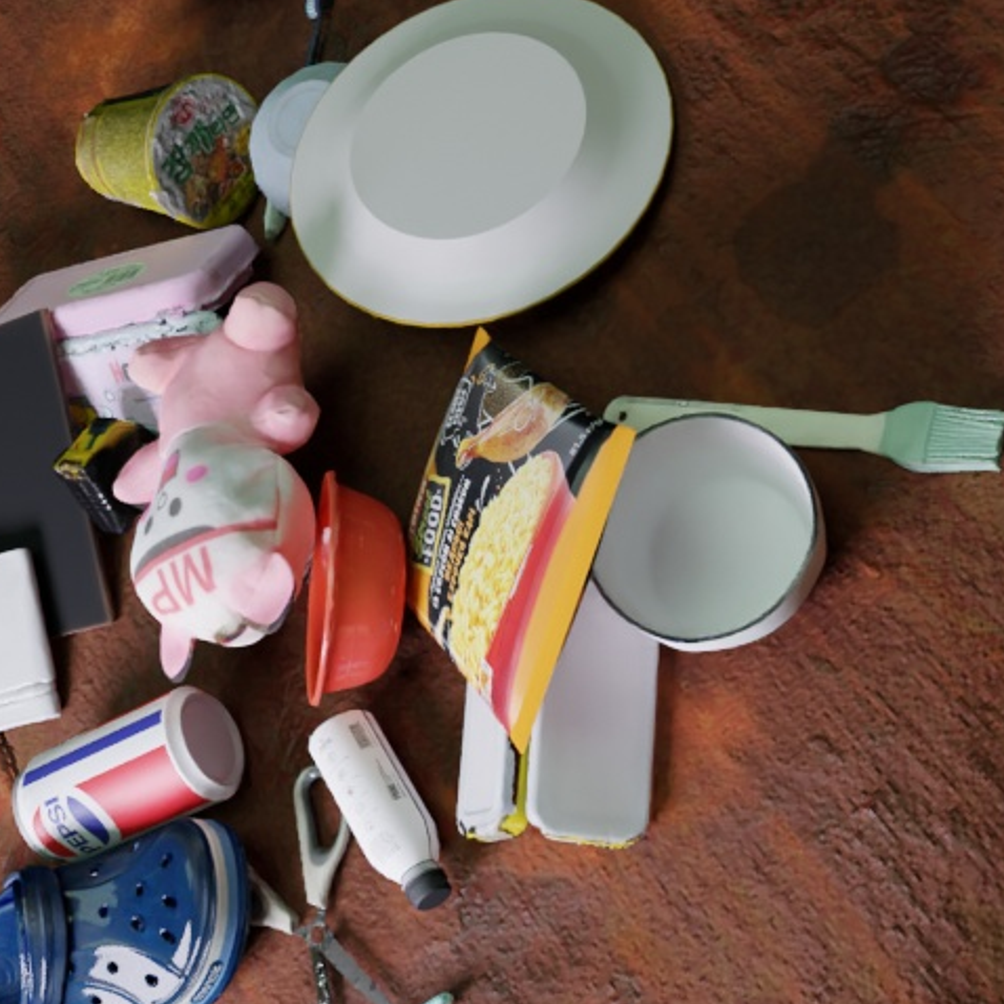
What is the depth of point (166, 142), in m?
1.221
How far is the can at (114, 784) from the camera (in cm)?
114.6
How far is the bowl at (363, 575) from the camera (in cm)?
106.6
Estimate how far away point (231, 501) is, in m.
1.162
